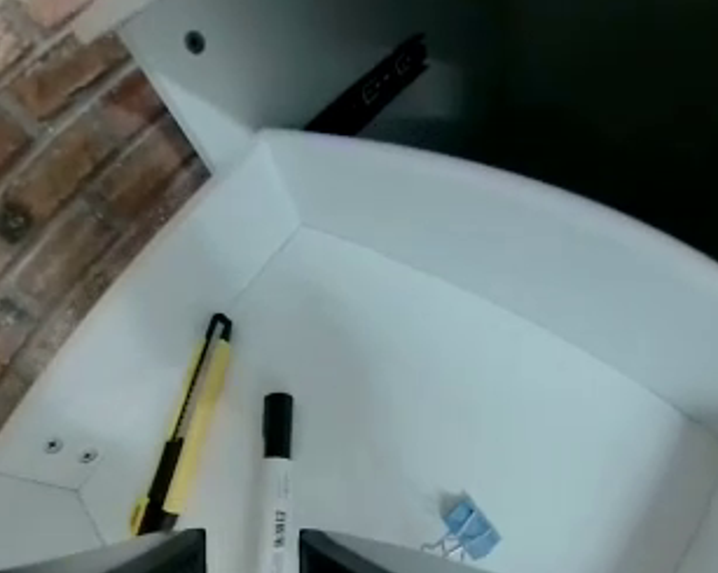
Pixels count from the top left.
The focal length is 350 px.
Q1. Between the yellow utility knife at (185, 426) and the small blue binder clip at (466, 525), which is nearer the lens?
A1. small blue binder clip

Q2. Between the surface at (10, 101) and the surface at (66, 302), which is nearer the lens?
A2. surface at (10, 101)

Q3. Between the surface at (228, 328) and the black cap at (279, 424), which is nearer the lens?
A3. black cap at (279, 424)

Q4. Between the surface at (206, 344) and the surface at (319, 459), which is nearer the lens?
A4. surface at (319, 459)

Q5. Not the pixel distance, the real one: how far is the black cap at (279, 424) from the small blue binder clip at (466, 525) (centimetres)? Leave out the unit.
A5. 11.5

Q6. Measure the yellow utility knife at (185, 426) to the surface at (127, 389), straight line. Answer in centimetres. Leave out the unit.
A6. 5.3

Q7. Depth of the surface at (127, 389) from the viewer (centimetres)? Leave out the unit.
A7. 19.4

Q8. what depth is the surface at (230, 417) at
Answer in centimetres. Leave out the unit.
A8. 20.1

